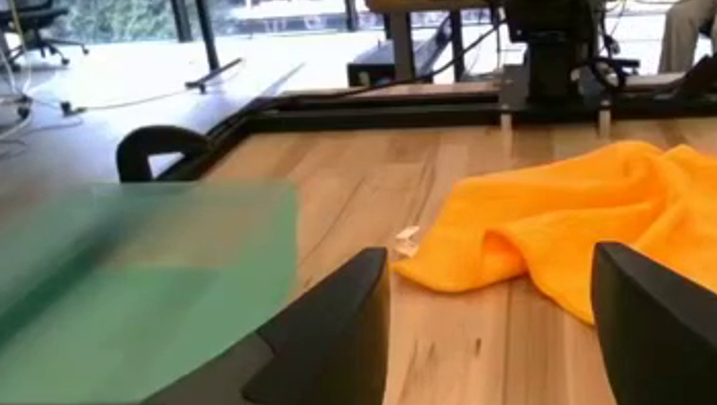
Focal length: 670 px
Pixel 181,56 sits 480.7 cm from the camera.
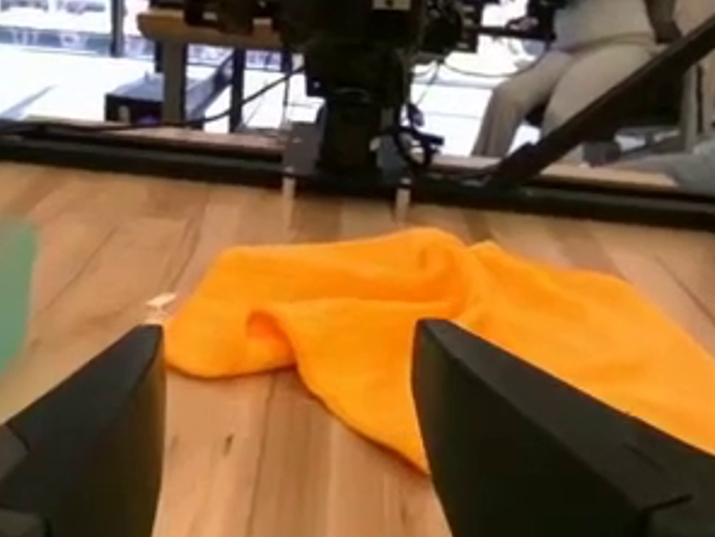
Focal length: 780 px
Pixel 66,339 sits 44.6 cm from the camera.
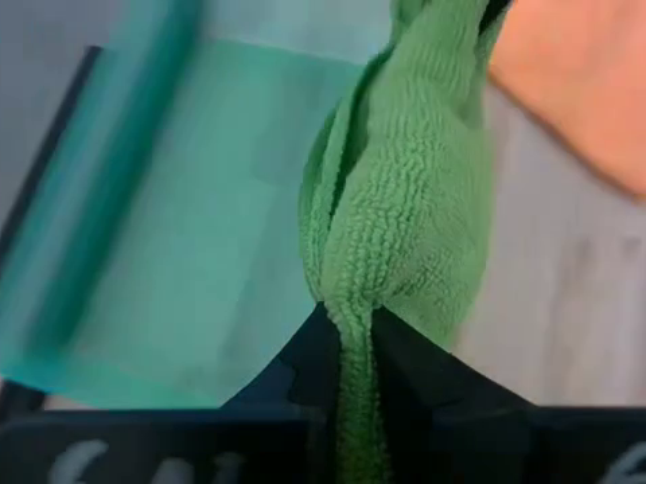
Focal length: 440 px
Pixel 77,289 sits 23.9 cm from the camera.
